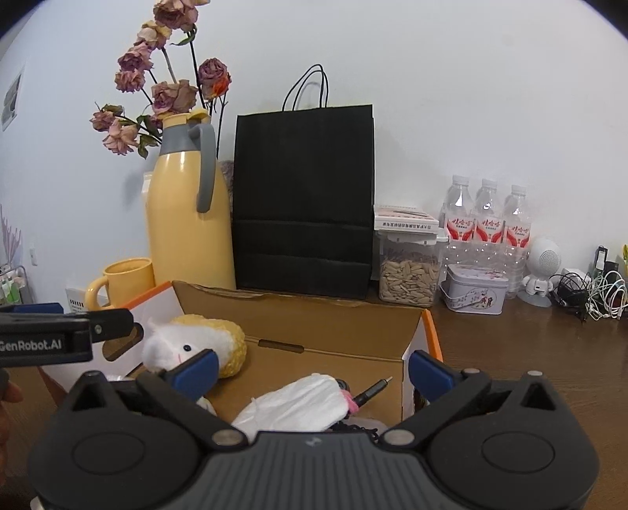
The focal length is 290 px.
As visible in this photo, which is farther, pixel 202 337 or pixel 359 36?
pixel 359 36

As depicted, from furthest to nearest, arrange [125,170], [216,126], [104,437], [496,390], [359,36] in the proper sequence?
1. [125,170]
2. [216,126]
3. [359,36]
4. [496,390]
5. [104,437]

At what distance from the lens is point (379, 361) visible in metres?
0.320

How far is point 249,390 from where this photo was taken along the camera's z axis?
0.275 metres

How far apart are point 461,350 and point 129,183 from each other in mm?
880

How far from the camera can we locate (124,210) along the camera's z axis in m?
0.713

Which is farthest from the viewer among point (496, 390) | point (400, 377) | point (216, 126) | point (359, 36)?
point (216, 126)

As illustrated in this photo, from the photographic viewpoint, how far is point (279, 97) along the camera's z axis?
520mm

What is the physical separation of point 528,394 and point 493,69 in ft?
2.110

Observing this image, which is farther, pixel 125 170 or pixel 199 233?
pixel 125 170

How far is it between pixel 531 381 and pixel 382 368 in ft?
0.810

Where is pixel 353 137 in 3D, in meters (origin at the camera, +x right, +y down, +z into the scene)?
(0.060, -0.228, 0.414)

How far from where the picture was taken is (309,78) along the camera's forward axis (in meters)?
0.490

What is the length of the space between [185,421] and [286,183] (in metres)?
0.465

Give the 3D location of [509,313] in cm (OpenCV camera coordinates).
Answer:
(34.4, 5.4, 43.1)

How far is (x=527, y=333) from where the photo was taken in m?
0.364

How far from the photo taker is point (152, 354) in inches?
8.08

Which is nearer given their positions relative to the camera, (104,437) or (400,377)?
(104,437)

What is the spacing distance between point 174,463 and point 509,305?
0.576m

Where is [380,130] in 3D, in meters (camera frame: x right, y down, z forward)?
(0.128, -0.297, 0.503)

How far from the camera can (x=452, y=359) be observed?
0.321 m

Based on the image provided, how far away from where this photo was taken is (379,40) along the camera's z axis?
1.410 ft

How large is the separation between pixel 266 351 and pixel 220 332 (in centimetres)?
9.5
